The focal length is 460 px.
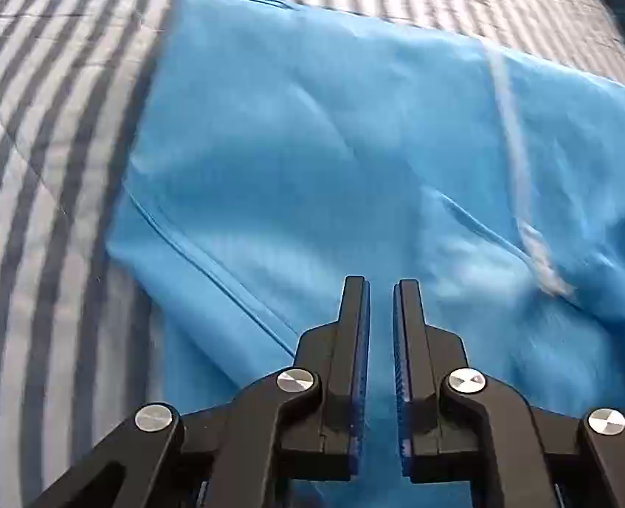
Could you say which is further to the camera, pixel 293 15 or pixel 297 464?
pixel 293 15

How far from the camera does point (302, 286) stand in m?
0.175

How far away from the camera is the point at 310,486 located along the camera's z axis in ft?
0.538

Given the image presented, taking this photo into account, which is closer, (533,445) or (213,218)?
(533,445)

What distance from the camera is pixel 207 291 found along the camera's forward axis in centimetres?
16.6

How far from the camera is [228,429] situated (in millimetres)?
73

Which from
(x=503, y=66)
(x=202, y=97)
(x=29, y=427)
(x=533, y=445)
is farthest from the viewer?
(x=503, y=66)

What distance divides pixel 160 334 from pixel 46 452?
2.85 inches

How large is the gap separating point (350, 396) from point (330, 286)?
94mm

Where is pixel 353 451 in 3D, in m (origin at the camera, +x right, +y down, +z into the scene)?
(0.006, 0.035, 0.074)

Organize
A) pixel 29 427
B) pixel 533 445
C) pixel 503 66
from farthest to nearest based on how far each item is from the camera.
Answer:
1. pixel 503 66
2. pixel 29 427
3. pixel 533 445

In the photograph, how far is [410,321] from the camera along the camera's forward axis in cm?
10.4

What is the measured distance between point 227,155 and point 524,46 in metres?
0.303

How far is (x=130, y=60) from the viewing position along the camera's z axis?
233 millimetres

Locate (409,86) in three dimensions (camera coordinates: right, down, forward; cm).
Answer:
(4.9, -8.5, 21.7)

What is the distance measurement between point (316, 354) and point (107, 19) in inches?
10.19

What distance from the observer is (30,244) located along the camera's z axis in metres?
0.178

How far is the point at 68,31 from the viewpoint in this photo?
0.232 m

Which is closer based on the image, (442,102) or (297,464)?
(297,464)

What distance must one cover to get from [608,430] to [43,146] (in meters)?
0.245

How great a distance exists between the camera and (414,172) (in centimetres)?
19.8

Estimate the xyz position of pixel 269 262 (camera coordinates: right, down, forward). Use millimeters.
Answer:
(-17, 3, 176)
